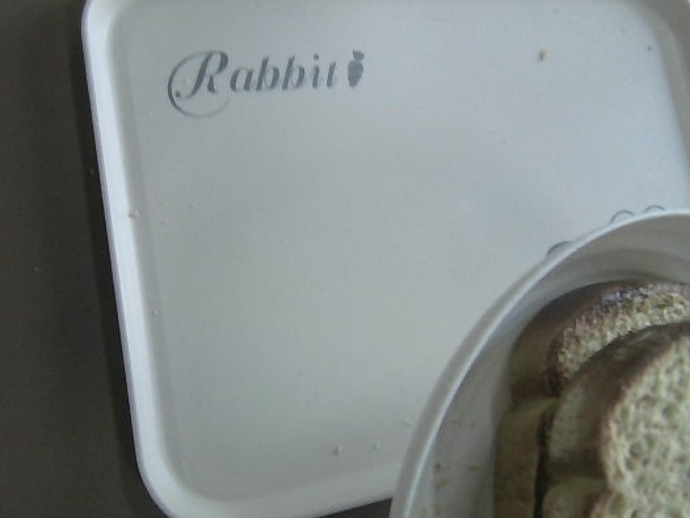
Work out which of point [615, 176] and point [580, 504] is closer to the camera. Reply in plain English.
In the comparison between point [615, 176] and point [580, 504], the closer to the camera is point [580, 504].
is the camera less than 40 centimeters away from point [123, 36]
yes
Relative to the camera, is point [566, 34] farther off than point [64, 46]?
yes
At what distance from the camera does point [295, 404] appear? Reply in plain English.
The distance from the camera to point [295, 404] is 24.4 centimeters.
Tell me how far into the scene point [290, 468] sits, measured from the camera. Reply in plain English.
The distance from the camera to point [290, 468] is 23.9 centimeters.
